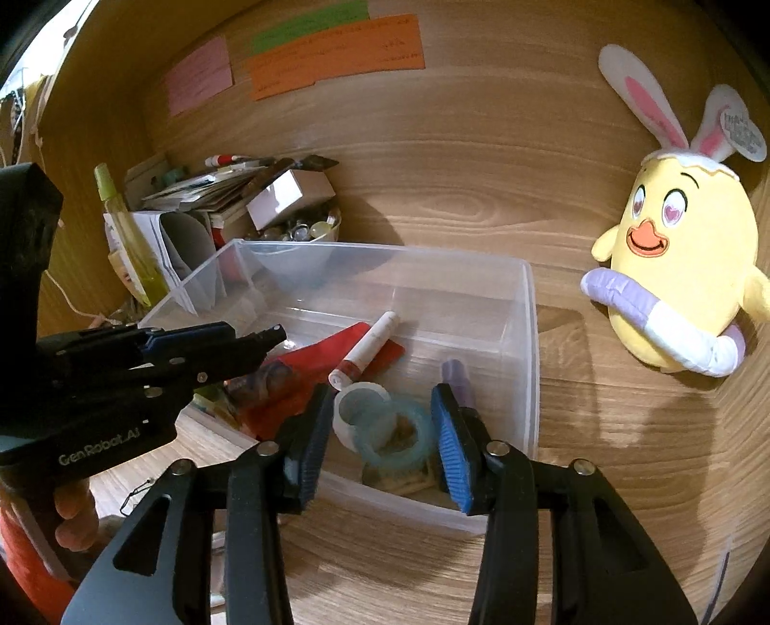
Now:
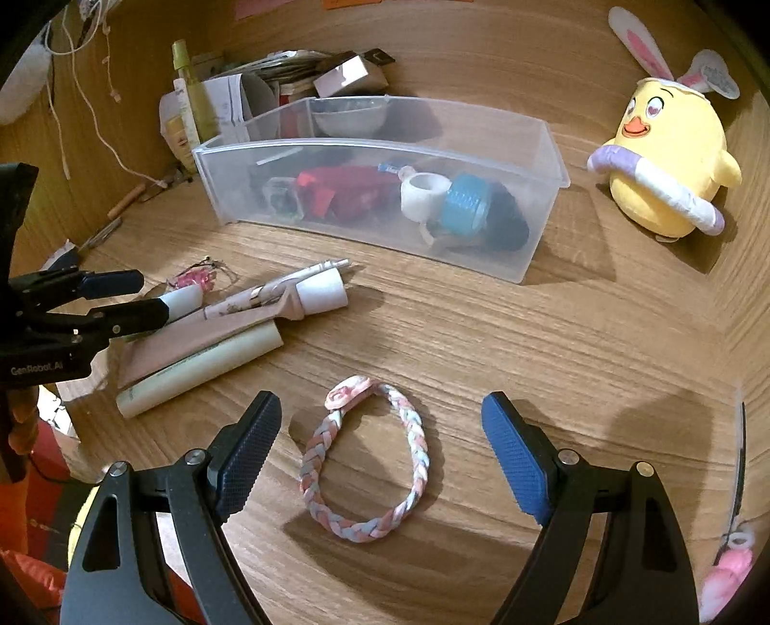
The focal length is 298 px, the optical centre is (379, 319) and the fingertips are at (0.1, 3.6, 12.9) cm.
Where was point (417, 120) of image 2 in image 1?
[366, 256]
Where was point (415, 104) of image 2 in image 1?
[360, 249]
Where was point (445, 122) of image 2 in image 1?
[399, 257]
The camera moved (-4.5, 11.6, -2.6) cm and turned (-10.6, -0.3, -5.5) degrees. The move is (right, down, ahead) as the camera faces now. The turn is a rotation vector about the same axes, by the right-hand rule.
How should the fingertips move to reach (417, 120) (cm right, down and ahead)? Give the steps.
In image 1: (366, 256)
Lens distortion: too large to triangulate
Estimated depth ≈ 24.2 cm
Right of the camera ≈ 3.7 cm
Down from the camera ≈ -19.5 cm
From the fingertips = (right, down, depth) - fingertips = (3.7, -19.5, 24.2) - (0.1, 3.6, 12.9) = (3.6, -23.1, 11.3) cm
Between the fingers? no
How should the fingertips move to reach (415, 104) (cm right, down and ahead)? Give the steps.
In image 1: (360, 249)
Lens distortion: too large to triangulate
Estimated depth ≈ 22.8 cm
Right of the camera ≈ 3.4 cm
Down from the camera ≈ -20.6 cm
From the fingertips = (right, down, depth) - fingertips = (3.4, -20.6, 22.8) - (0.1, 3.6, 12.9) = (3.3, -24.2, 9.9) cm
Between the fingers? no
